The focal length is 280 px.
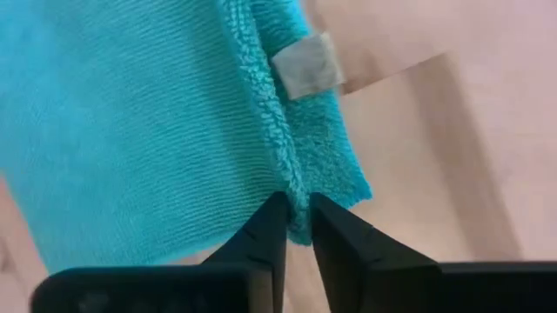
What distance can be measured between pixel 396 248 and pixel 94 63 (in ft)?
0.436

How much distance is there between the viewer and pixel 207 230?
12.4 centimetres

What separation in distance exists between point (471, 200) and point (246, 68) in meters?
0.107

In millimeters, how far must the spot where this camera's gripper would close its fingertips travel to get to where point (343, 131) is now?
32

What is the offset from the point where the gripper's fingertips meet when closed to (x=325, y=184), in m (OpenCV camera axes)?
(0.009, -0.007, 0.005)

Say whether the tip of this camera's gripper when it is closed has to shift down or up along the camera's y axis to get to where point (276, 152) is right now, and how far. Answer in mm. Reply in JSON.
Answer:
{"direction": "up", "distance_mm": 20}

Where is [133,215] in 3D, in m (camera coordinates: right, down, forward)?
(-0.066, 0.027, 0.129)

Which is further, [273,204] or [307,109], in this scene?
[307,109]

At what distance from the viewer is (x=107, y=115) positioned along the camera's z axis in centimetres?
12.4

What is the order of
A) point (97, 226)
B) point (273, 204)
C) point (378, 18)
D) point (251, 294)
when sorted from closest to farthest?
point (251, 294) → point (273, 204) → point (378, 18) → point (97, 226)

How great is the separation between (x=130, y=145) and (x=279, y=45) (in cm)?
7.8

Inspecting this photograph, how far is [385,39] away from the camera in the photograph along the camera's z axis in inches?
4.41

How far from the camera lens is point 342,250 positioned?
7.2cm

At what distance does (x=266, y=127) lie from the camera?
10.9 cm

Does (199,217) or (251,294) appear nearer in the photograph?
(251,294)

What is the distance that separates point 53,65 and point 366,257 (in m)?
0.144

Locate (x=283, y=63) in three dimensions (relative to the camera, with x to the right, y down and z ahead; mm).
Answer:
(2, -35, 108)

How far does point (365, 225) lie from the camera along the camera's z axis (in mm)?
77

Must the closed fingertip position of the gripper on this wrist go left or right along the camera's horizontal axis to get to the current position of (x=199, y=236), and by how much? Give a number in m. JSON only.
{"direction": "left", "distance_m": 0.045}

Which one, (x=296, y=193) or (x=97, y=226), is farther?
(x=97, y=226)

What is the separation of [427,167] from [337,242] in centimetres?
6.5

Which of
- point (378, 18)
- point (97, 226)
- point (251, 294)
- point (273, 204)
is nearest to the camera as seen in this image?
point (251, 294)

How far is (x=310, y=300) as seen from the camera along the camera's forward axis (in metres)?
0.129

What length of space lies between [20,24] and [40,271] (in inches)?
4.53

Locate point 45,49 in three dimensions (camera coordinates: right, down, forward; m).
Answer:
(-0.099, -0.045, 0.120)

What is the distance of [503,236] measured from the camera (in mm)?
119

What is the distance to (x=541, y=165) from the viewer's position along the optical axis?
0.375ft
